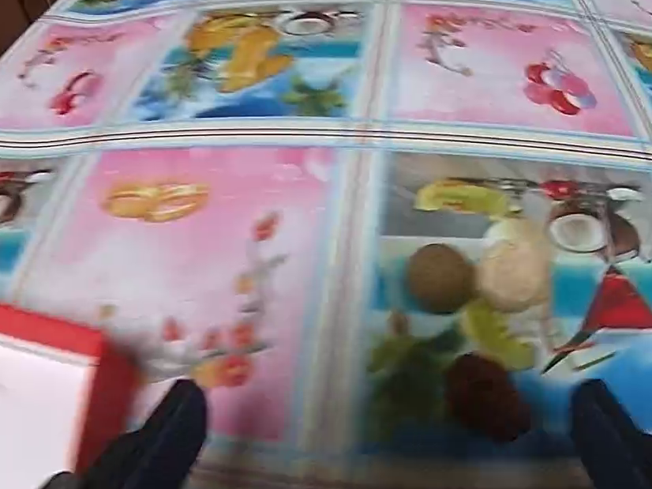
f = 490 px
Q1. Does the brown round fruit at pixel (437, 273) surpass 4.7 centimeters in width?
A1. no

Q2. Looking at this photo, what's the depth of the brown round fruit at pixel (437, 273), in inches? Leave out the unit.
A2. 6.1

